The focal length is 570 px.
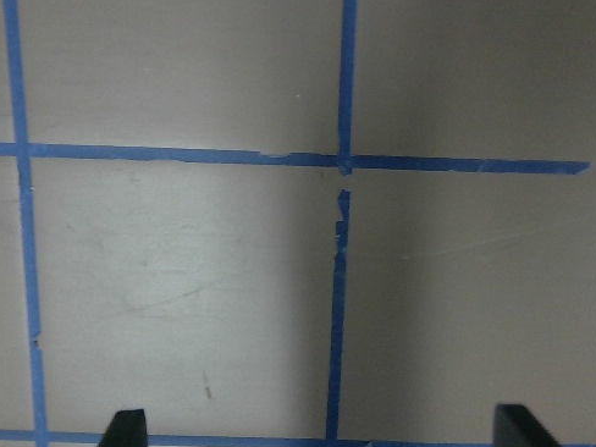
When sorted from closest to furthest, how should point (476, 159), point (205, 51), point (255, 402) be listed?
point (205, 51) → point (476, 159) → point (255, 402)

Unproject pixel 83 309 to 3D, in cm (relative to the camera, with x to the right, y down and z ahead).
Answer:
(-16.9, 6.8, 44.2)

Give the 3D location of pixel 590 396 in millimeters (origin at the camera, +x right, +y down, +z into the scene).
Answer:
(242, 143, 482)

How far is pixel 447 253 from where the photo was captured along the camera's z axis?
1.468 feet

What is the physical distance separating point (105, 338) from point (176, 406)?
81mm

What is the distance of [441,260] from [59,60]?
32.3 cm

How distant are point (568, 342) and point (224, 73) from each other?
0.347 m

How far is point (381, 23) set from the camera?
1.331 ft

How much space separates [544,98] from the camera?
42.4cm

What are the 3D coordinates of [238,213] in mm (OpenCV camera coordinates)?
(-45, -8, 431)

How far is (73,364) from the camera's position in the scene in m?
0.452

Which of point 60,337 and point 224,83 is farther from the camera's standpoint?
point 60,337

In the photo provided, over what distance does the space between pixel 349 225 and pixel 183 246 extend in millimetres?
129

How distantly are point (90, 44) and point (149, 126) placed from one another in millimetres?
70

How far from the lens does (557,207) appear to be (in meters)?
0.444

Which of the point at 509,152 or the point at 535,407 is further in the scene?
the point at 535,407

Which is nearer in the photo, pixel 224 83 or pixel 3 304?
pixel 224 83

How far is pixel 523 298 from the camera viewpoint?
45.9cm

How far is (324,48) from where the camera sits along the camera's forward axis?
407mm

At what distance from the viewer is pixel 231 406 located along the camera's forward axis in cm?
46.7

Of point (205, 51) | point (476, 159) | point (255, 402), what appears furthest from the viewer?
point (255, 402)

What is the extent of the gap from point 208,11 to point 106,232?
18.1cm

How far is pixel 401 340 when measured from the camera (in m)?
0.462
